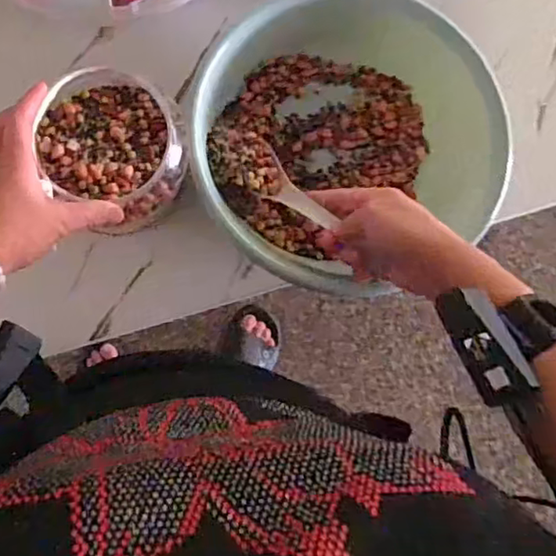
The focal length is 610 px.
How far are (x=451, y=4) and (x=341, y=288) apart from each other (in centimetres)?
39.2

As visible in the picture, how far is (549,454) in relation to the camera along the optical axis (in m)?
0.41

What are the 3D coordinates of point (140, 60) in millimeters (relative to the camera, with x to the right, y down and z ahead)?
(-162, -257, 667)

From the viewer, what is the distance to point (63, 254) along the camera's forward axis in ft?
2.01

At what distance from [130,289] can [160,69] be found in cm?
26.5

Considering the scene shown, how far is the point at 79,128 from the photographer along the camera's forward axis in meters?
0.51

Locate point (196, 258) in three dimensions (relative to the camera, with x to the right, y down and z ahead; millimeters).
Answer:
(-93, -25, 666)

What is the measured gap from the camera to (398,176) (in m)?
0.67

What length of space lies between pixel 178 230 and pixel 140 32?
23.9cm

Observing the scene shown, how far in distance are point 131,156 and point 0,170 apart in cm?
13.1

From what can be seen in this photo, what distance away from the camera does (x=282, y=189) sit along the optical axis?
604 mm

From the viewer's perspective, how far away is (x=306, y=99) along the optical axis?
0.67 metres

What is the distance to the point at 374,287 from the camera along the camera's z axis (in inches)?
22.31

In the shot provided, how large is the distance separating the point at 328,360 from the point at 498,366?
18.7 cm

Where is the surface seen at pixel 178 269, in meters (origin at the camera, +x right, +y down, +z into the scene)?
(-0.112, -0.012, 0.660)

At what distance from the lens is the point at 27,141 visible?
42.9 cm

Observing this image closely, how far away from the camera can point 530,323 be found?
44.6 cm
